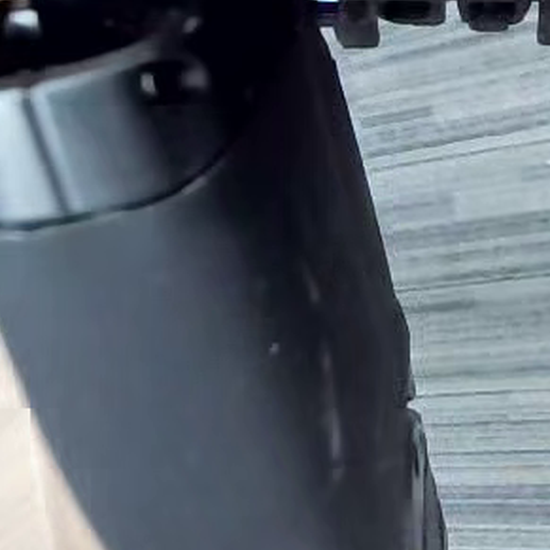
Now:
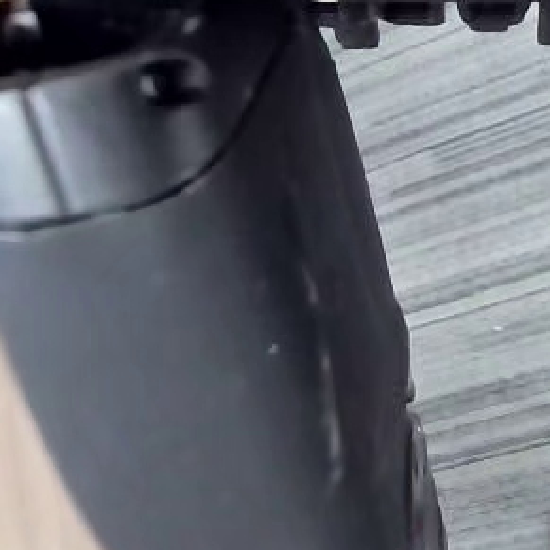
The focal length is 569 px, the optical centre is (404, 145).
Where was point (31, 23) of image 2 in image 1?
on the gripper
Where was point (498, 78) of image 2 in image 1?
out of view
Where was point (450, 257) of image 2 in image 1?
[511, 91]
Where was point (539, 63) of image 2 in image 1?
out of view
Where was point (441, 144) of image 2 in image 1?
out of view
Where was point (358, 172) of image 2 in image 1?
on the gripper
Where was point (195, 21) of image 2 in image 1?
on the gripper
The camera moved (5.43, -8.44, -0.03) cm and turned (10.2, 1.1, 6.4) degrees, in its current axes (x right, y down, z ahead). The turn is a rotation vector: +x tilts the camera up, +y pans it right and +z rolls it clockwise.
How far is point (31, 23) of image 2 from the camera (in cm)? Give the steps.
In image 1: it moves with the camera, so can't triangulate
Depth by eye ≈ 5.4 cm
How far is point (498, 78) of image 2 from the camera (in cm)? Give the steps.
In image 1: out of view, so can't triangulate
Depth by eye ≈ 63.6 cm
